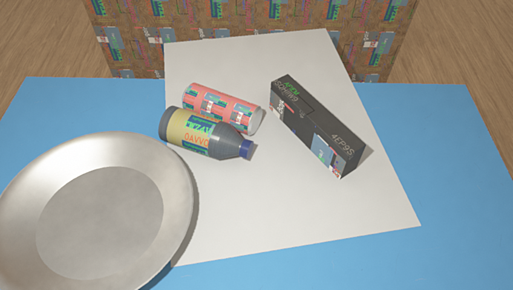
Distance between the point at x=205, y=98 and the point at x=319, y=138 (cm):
20.0 cm
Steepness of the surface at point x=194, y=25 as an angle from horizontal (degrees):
90 deg
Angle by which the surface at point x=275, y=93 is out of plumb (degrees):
0 deg
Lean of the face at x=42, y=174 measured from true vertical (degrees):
57 deg
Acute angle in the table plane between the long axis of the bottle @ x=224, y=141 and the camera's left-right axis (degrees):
22 deg
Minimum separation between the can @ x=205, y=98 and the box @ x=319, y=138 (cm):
2.9 cm
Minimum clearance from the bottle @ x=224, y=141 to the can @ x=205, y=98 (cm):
0.7 cm
